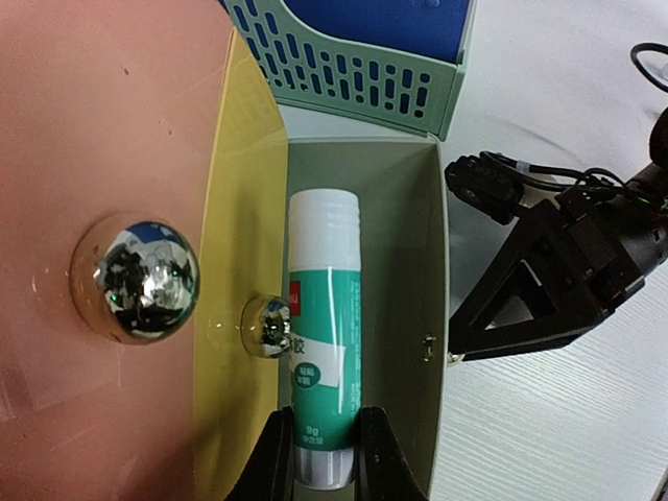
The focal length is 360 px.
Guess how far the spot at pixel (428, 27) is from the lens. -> 18.9 cm.
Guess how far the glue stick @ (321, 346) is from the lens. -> 8.5 cm.
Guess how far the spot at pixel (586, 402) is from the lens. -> 20.5 cm.
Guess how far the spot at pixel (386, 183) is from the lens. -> 19.2 cm.
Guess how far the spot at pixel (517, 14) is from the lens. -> 31.0 cm.
